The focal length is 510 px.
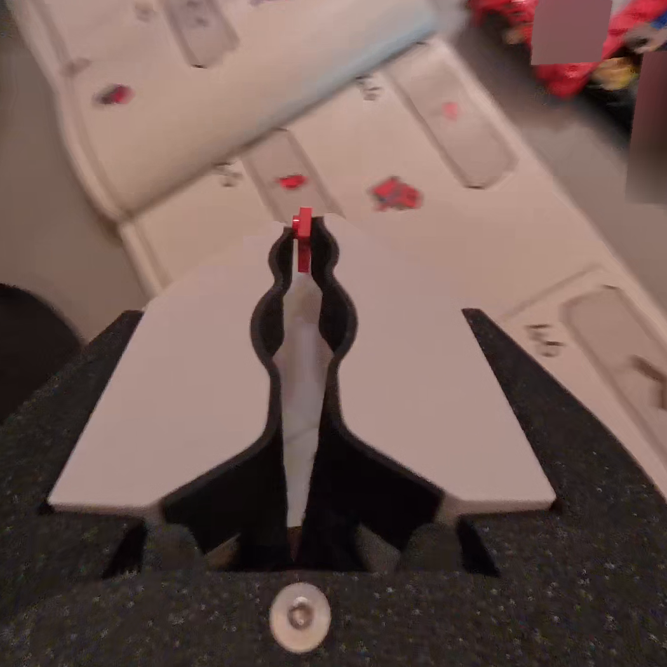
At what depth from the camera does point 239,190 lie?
16.7cm

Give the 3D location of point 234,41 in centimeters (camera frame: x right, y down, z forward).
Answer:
(-3.3, -9.8, 15.7)

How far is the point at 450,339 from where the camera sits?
90 millimetres

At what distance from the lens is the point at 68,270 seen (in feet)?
0.579

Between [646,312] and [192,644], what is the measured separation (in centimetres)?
14.0

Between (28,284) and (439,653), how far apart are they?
0.181 metres

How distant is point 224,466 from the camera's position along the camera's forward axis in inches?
2.76

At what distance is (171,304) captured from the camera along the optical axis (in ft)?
0.312

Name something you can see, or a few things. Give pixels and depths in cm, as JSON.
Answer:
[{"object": "open instruction booklet", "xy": [227, 23], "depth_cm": 16.0}]

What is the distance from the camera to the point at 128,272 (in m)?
0.173

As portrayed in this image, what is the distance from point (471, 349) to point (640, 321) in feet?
0.273

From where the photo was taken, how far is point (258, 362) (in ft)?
0.276

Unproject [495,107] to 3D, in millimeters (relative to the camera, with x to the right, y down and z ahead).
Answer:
(51, -73, 156)

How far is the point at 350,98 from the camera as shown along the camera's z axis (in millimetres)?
163
